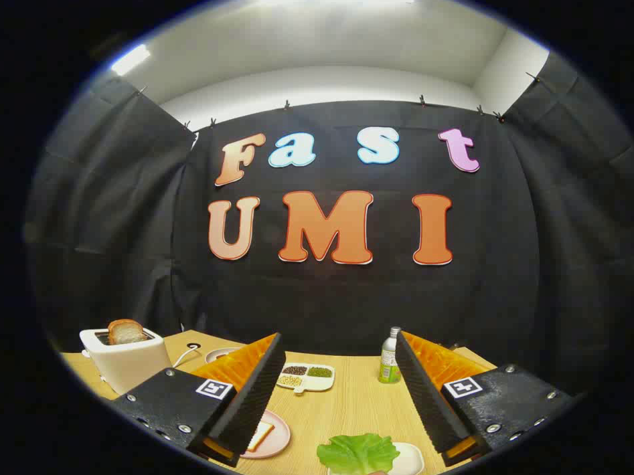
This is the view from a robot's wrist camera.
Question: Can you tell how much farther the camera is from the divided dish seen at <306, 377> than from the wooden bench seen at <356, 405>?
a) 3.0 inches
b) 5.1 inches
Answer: b

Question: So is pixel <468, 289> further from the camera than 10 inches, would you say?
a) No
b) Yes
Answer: b

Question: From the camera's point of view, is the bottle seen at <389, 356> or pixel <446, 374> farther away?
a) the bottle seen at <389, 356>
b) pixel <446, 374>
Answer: a

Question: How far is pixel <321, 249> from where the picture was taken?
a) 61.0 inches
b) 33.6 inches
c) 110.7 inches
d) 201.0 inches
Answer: b

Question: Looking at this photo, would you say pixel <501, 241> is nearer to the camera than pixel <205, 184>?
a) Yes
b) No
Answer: a

